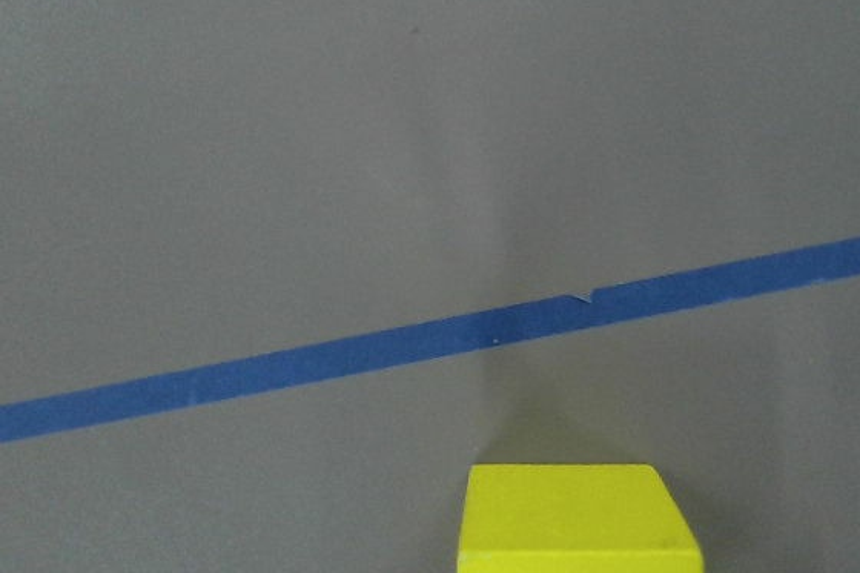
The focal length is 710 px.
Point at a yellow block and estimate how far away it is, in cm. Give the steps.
Location: (533, 518)
Edge pixels: (464, 518), (682, 518)
Span in pixels = 682 - 464 = 218 px
True span ~ 4.8 cm
Distance from the camera = focal length * true span / span in pixels = 710 * 4.8 / 218 = 15.6 cm
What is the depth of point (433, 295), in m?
0.190
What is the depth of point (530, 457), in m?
0.190
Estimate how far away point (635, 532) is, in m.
0.150
